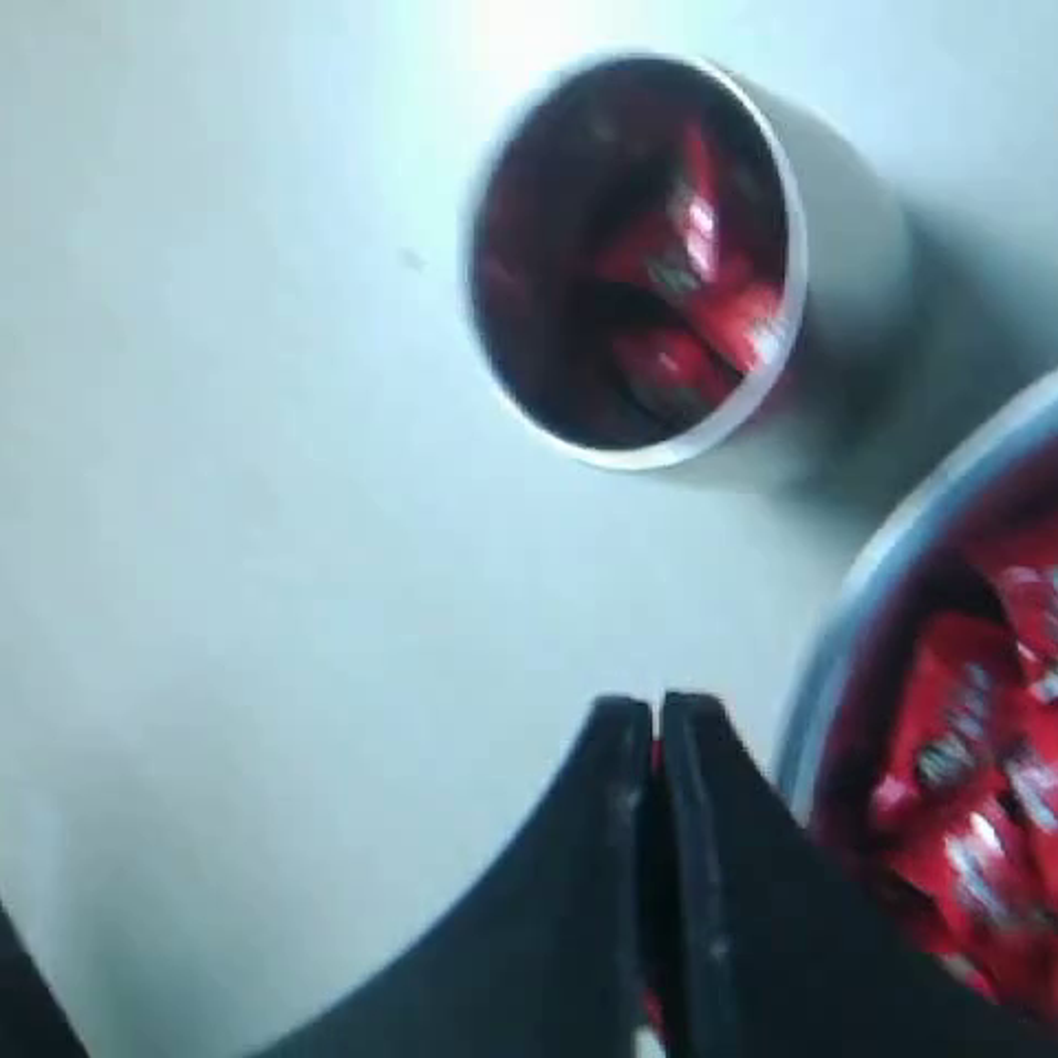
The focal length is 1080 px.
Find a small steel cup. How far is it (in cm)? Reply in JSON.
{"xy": [849, 285], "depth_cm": 18.1}
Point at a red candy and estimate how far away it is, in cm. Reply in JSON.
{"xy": [1054, 574], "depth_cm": 20.2}
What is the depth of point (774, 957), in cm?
7.0
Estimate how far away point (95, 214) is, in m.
0.366
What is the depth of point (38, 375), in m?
0.385
